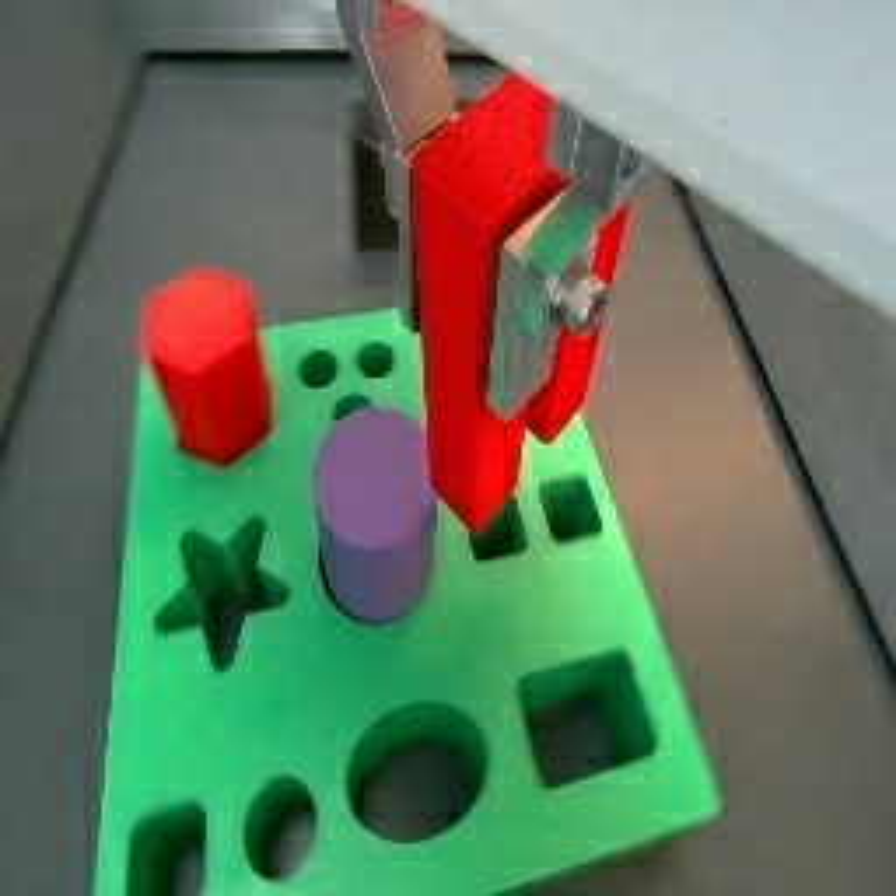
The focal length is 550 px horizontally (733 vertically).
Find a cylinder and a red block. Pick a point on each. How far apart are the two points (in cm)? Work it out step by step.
Cylinder: pixel (379, 509), depth ≈ 20.6 cm
Red block: pixel (201, 330), depth ≈ 24.1 cm
Gap in the image plane ≈ 10.0 cm
Depth gap = 24.1 - 20.6 = 3.5 cm
Distance = sqrt(gap in the image plane^2 + depth gap^2) = sqrt(10.0^2 + 3.5^2) = 10.6 cm
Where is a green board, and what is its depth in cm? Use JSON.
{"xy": [540, 624], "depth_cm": 24.2}
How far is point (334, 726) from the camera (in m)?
0.218
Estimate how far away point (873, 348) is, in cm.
34.0
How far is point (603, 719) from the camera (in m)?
0.271
